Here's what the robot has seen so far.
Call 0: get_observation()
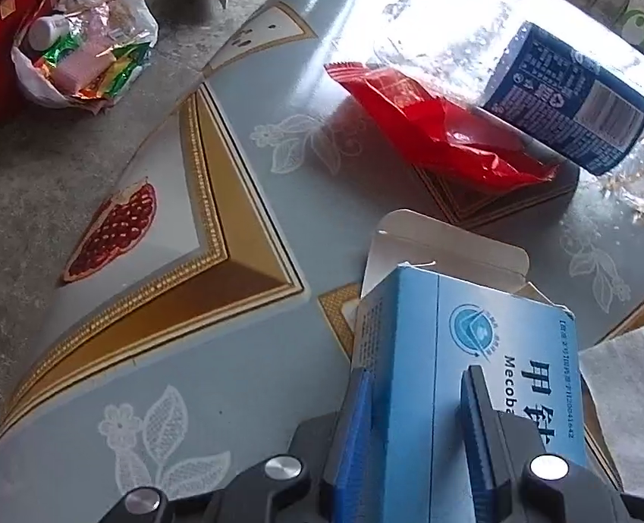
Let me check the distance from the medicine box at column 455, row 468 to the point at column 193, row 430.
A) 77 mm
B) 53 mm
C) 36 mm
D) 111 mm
A
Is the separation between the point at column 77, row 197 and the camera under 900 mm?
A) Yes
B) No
A
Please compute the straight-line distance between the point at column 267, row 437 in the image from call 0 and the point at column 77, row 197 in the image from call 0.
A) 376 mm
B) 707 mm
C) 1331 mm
B
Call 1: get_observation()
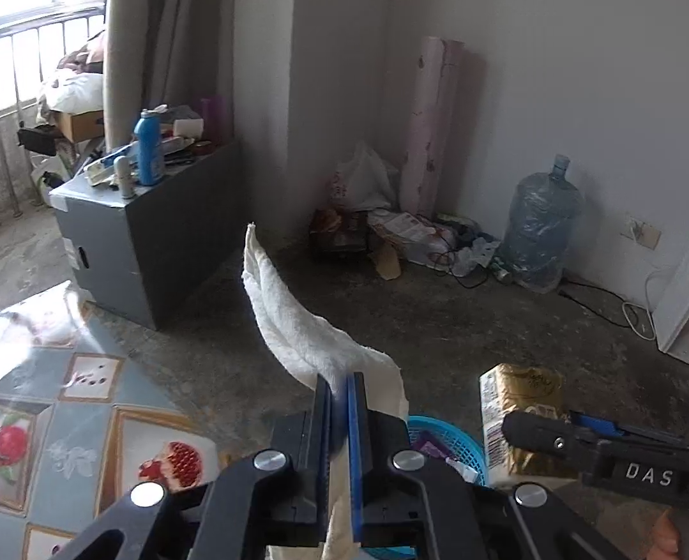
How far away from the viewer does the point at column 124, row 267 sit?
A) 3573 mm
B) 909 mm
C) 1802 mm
B
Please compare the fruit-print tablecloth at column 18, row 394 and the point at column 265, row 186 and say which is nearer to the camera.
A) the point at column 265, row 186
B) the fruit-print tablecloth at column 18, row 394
B
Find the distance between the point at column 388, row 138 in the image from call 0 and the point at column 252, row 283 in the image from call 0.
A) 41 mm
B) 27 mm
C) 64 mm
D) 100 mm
D
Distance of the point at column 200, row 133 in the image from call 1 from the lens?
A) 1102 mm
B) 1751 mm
A
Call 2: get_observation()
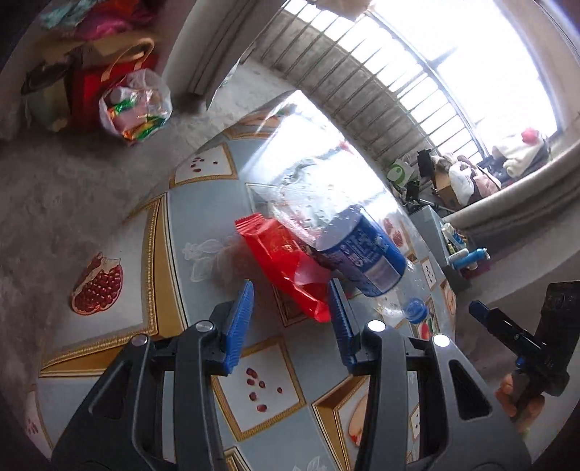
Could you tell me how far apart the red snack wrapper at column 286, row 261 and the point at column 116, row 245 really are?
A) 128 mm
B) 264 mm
A
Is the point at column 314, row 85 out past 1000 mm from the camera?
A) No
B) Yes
B
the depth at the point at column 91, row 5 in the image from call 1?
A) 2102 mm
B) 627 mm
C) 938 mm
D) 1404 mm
D
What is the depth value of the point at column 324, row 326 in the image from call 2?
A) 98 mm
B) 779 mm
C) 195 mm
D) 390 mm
C
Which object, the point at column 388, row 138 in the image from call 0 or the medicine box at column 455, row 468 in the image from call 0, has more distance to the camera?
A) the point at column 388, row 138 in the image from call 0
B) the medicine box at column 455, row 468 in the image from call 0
A
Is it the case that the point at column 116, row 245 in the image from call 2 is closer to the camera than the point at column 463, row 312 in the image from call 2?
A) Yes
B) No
A
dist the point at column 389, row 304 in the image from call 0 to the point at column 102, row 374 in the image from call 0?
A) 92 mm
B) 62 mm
A
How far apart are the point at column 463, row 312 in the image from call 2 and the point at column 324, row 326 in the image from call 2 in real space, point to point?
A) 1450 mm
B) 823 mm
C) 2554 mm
A
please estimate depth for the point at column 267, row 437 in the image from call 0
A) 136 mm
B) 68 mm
A
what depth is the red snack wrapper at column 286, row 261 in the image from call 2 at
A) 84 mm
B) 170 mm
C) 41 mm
B
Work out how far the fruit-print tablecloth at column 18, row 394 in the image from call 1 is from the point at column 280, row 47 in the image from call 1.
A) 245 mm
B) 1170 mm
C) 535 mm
B
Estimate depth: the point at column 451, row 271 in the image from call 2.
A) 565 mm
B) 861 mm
B
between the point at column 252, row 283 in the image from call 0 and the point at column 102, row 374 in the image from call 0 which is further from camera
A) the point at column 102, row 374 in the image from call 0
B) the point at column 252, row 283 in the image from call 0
B
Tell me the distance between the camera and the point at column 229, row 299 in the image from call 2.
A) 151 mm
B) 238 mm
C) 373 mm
A
